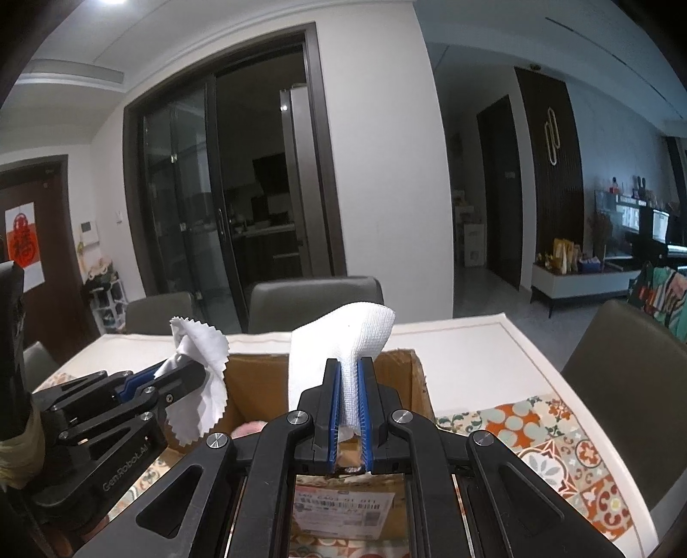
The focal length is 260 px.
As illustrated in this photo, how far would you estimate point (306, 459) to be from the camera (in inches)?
2.60

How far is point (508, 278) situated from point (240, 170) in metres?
3.692

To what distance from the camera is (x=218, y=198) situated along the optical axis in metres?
1.403

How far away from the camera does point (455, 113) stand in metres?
2.747

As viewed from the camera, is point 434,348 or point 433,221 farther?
point 433,221

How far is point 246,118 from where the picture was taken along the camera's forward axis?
2683mm

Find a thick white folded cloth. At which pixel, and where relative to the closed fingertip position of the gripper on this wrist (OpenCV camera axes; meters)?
(344,339), offset (-0.003, -0.015, -0.001)

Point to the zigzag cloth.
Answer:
(214, 386)

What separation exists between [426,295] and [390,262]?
277 millimetres

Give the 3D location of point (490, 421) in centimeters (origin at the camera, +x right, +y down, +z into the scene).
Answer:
(20.0, 17.6, 30.3)

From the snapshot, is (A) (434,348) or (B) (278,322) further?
(B) (278,322)

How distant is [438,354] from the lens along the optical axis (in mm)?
477

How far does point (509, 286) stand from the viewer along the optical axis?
2539 mm

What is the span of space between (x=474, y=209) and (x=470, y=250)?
56.3 cm

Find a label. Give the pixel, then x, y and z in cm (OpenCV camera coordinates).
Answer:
(344, 511), at (-0.2, 15.1, 14.0)

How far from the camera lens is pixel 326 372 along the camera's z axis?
108mm

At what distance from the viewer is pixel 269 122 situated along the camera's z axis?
2883mm

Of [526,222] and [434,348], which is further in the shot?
[526,222]

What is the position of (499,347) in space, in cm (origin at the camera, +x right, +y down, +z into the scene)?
(30.1, 10.3, 45.6)

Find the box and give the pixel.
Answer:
[404,382]

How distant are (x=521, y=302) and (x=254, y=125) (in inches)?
151.37
